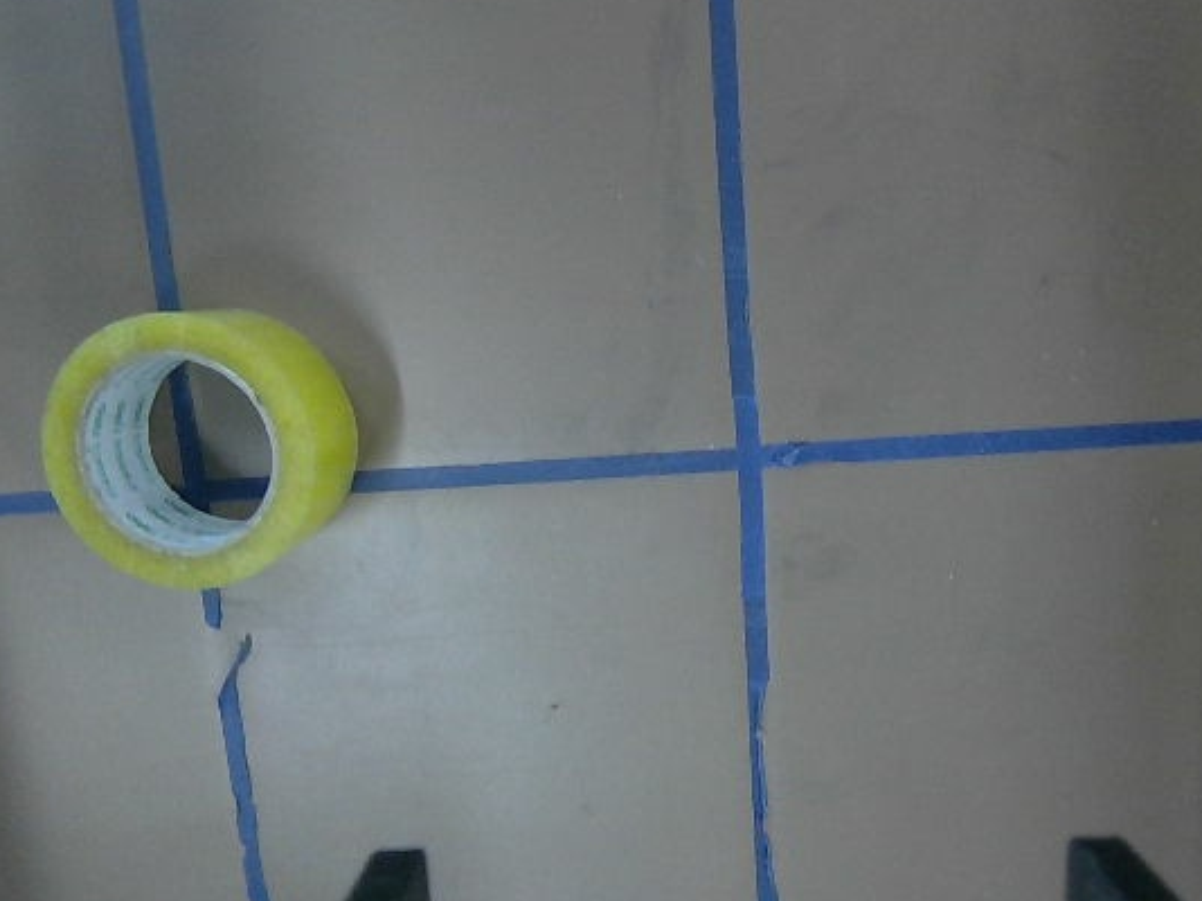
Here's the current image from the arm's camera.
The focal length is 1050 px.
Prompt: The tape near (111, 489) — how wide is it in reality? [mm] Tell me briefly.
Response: Measured across, the tape near (111, 489) comes to 120 millimeters.

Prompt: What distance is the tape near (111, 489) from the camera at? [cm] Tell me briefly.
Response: Seen from the camera, the tape near (111, 489) lies at a depth of 43 centimeters.

